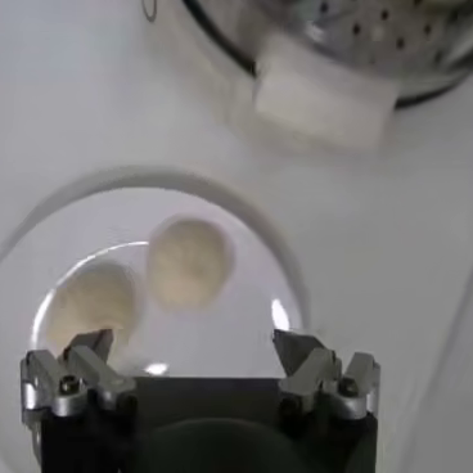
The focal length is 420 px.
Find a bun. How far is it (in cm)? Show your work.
Pixel: (190, 260)
Edges: (190, 217), (190, 309)
Apparent span = 309 − 217 = 92 px
Actual span ≈ 8.4 cm
Distance = focal length × actual span ÷ apparent span = 420 × 8.4 ÷ 92 = 38.3 cm
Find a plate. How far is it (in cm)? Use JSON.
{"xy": [16, 309], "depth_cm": 37.0}
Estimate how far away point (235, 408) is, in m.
0.15
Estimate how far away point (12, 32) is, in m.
0.38
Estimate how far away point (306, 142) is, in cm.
40.9
